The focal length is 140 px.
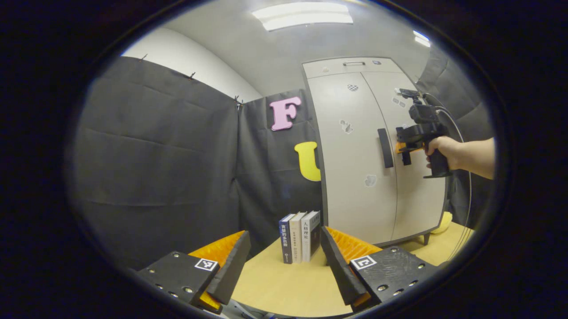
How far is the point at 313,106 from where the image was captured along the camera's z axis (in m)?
0.544

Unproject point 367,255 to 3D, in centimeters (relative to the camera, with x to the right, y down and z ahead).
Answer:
(6.4, 8.1, 6.9)

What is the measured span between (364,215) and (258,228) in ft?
3.229

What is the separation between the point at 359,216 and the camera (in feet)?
1.382

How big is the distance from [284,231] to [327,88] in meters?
0.749

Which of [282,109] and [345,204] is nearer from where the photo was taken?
[345,204]

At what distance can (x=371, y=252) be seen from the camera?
0.245 feet

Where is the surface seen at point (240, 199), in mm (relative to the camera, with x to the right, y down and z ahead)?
(-387, 388, 1199)

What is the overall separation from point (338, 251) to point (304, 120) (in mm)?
1197

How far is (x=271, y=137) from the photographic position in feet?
4.062

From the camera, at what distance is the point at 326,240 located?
119 millimetres

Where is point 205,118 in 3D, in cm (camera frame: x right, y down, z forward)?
(-64.7, -40.8, 100.1)

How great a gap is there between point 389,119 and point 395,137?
0.270ft

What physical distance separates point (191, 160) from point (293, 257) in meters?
0.921

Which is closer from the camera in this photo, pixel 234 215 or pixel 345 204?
pixel 345 204

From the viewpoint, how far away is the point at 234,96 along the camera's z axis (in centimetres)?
163.5

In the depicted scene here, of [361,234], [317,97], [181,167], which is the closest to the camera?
[361,234]

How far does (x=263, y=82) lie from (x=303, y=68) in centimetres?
255.1

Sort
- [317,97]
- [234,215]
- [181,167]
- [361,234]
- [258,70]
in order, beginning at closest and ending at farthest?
[361,234] < [317,97] < [181,167] < [234,215] < [258,70]

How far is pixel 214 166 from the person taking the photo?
1020mm

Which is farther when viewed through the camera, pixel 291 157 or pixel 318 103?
pixel 291 157

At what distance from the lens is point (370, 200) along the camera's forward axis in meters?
0.416

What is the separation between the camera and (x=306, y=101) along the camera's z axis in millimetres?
1200
